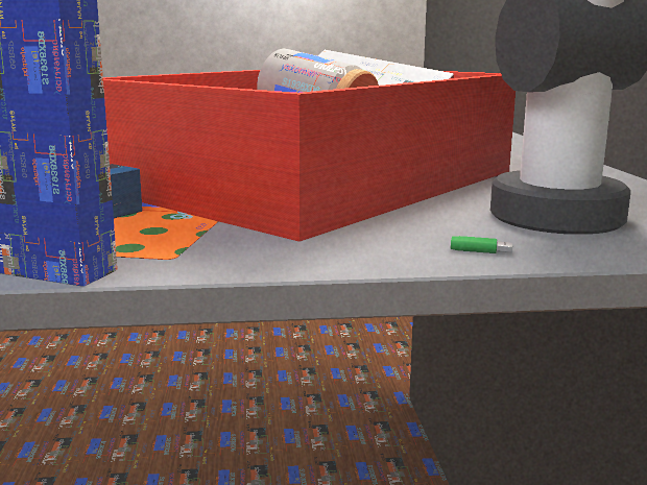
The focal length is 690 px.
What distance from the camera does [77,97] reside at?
43.9cm

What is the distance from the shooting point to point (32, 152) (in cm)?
45.1

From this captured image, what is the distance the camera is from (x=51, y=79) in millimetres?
430

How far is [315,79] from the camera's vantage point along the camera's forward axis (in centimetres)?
73.5

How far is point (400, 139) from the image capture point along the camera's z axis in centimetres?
65.9

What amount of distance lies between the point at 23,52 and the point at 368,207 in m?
0.32

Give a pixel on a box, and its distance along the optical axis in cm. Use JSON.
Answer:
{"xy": [34, 131], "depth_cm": 44.6}

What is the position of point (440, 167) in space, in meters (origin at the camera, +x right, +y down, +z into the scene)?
(0.124, -0.079, 0.730)

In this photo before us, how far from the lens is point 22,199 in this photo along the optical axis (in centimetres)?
46.5

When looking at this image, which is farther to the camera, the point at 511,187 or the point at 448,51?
the point at 448,51

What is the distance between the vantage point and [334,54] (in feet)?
2.96

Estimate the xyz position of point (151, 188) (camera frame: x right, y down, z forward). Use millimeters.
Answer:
(-170, -54, 682)

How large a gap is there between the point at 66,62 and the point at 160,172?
9.74 inches

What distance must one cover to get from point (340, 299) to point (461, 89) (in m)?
0.35

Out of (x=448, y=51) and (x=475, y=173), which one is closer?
(x=475, y=173)

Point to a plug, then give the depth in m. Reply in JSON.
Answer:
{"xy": [479, 244], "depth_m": 0.543}

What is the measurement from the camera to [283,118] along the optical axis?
55.1 cm

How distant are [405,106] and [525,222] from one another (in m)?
0.16
